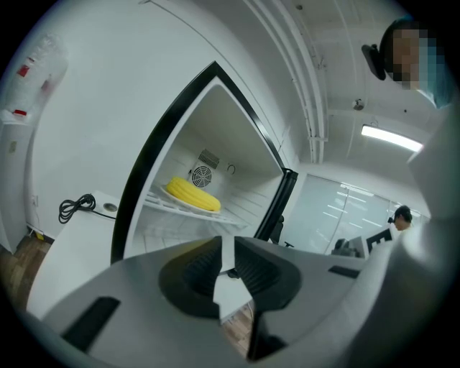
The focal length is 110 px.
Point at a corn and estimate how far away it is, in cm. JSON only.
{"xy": [182, 190], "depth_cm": 24.6}
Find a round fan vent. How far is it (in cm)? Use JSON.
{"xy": [202, 177], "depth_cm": 40.3}
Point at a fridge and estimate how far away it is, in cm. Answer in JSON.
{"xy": [210, 139], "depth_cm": 37.7}
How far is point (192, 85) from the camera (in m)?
0.123
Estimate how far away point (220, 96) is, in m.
0.170
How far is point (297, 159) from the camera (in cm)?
255.9
